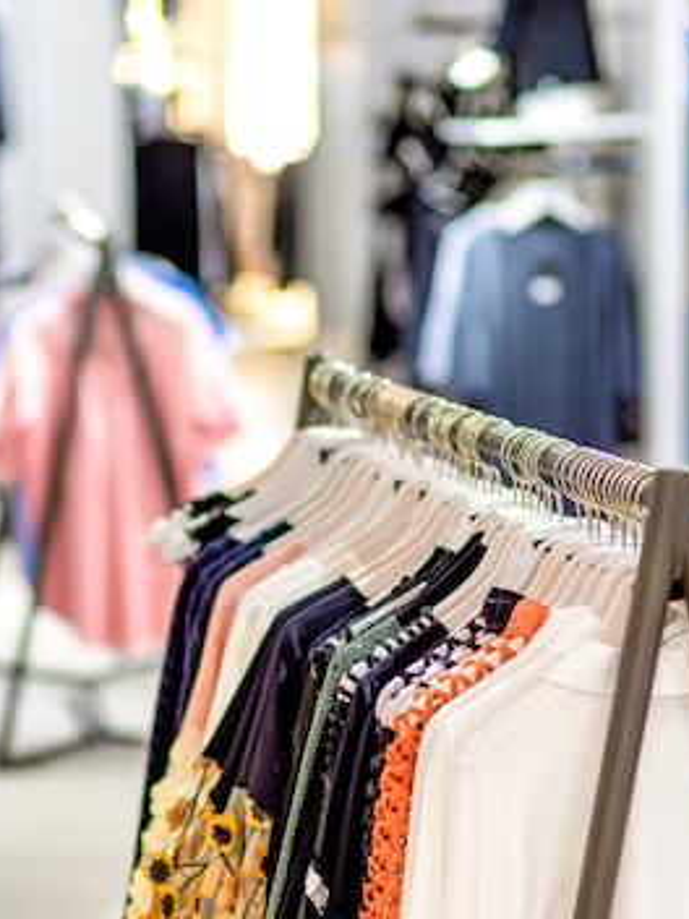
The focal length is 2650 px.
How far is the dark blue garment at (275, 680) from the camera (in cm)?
282.2
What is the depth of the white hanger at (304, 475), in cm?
348.2
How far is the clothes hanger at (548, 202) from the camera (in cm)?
828.9
